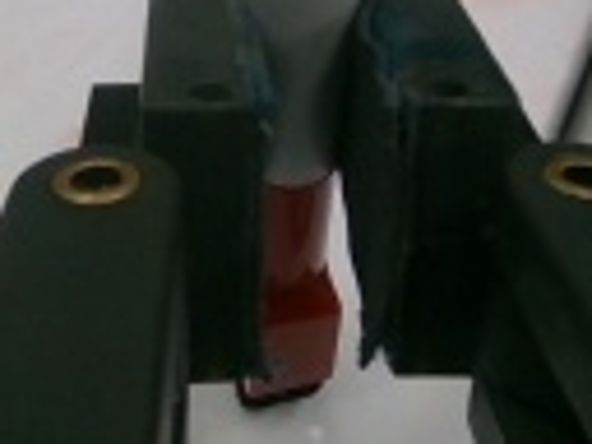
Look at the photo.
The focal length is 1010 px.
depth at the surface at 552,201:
0.075 meters
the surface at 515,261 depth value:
0.076 meters
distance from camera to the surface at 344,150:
0.103 meters
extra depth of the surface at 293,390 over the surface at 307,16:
0.040 meters
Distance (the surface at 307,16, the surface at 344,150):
0.015 meters
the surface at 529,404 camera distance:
0.082 meters
